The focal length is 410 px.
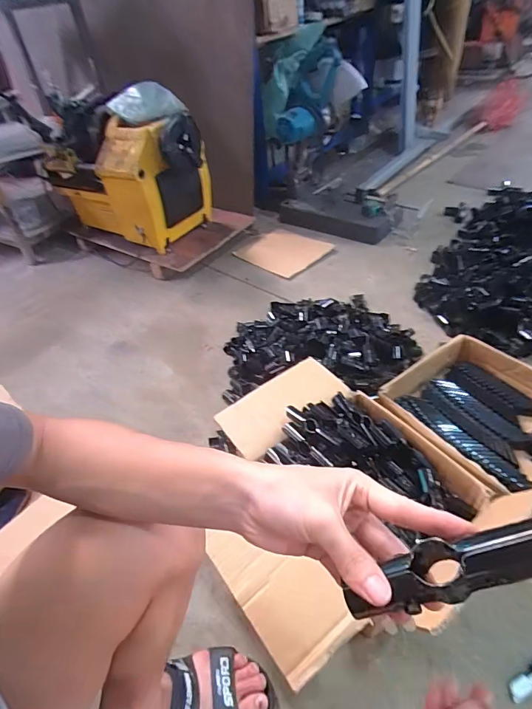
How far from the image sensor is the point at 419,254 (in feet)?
4.79

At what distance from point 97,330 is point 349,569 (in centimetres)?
121.6

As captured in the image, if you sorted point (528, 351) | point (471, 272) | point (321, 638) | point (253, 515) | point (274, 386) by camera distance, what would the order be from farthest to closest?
point (471, 272) → point (528, 351) → point (274, 386) → point (321, 638) → point (253, 515)

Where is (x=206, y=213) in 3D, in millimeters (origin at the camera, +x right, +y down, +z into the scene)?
(-222, -528, 1544)

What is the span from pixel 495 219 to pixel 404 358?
752mm

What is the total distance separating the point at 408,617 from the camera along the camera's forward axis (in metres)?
0.28

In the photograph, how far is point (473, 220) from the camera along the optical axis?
1.52 m

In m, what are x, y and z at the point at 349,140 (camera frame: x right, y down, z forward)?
(0.446, -1.139, 2.202)

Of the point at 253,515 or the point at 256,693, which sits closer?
the point at 253,515

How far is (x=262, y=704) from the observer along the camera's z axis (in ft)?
1.95

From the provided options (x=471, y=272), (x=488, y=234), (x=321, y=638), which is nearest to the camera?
(x=321, y=638)

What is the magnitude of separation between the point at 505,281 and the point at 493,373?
335 millimetres

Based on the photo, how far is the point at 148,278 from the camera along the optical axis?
1.49 metres

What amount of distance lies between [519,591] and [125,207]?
1.45m

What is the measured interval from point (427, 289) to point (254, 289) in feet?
1.79

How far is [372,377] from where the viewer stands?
3.200ft

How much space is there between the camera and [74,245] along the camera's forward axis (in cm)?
165.2

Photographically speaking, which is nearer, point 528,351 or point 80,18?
point 528,351

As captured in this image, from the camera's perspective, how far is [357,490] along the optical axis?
312mm

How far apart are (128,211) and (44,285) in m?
0.46

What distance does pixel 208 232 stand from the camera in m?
1.52

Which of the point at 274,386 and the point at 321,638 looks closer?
the point at 321,638

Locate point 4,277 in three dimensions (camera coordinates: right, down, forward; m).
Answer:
(-1.033, -0.305, 1.632)
